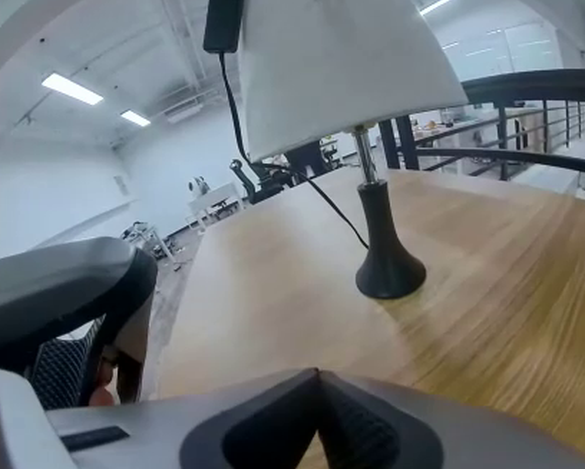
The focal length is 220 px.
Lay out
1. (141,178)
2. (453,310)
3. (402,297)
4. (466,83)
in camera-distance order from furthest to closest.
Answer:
(141,178) → (466,83) → (402,297) → (453,310)

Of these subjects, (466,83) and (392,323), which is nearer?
(392,323)

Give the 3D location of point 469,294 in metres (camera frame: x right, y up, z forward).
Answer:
(0.194, -0.064, 0.185)

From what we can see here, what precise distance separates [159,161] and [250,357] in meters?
5.934

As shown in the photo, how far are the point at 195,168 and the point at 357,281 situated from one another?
5540 millimetres

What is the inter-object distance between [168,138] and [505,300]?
20.384 feet

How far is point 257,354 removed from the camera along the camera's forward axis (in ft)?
0.791

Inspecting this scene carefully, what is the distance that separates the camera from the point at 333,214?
549mm

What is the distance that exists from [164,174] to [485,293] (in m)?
5.960

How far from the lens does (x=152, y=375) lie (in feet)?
4.273

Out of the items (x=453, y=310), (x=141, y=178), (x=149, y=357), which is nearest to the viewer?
(x=453, y=310)

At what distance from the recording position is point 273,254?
1.560ft

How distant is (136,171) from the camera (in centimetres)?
476.7

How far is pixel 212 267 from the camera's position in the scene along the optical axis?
1.782 feet

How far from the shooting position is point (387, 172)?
2.424ft

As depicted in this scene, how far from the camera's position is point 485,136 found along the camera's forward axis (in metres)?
1.816

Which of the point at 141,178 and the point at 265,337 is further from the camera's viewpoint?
the point at 141,178

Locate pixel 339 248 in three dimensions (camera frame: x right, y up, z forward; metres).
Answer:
(0.085, -0.026, 0.389)

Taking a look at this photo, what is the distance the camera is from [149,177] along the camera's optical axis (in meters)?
4.847

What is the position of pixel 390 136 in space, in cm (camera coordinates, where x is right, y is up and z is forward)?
(45.7, 47.8, 93.4)

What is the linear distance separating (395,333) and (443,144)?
186.7 centimetres

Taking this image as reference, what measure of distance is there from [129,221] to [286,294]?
5854 mm

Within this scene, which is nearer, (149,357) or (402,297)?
(402,297)
